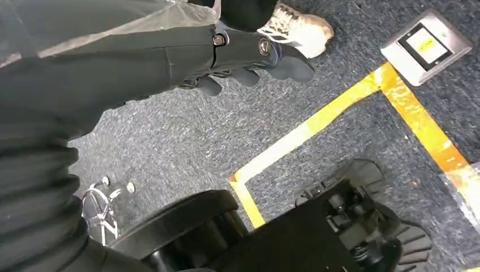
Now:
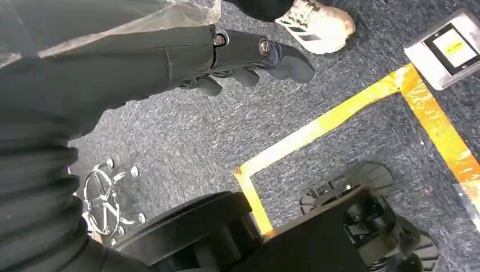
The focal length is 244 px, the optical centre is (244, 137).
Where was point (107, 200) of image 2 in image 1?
[105, 219]
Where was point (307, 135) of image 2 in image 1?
[297, 138]
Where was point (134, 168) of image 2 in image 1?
[130, 184]
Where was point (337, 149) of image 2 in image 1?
[327, 150]
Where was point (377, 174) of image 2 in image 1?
[367, 170]
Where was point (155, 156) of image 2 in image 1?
[151, 171]
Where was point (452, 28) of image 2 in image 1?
[422, 27]
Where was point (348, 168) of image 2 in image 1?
[338, 167]
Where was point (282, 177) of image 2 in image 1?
[276, 181]
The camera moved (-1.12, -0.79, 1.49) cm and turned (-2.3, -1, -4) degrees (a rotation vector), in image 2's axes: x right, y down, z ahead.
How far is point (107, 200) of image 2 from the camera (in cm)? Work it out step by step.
In image 1: (105, 219)
Lens distortion: small
Without the rotation = (105, 219) rotated by (2.3, 1, 4) degrees = (107, 198)
Shift in y = 198 - 200 = -2 px, too small to triangulate
Depth by eye: about 118.6 cm
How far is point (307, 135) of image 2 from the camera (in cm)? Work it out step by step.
In image 1: (297, 138)
Lens distortion: small
Without the rotation = (297, 138) rotated by (2.3, 1, 4) degrees = (302, 132)
Shift in x = 302 - 307 = -5 px, too small to triangulate
Depth by eye: about 63.0 cm
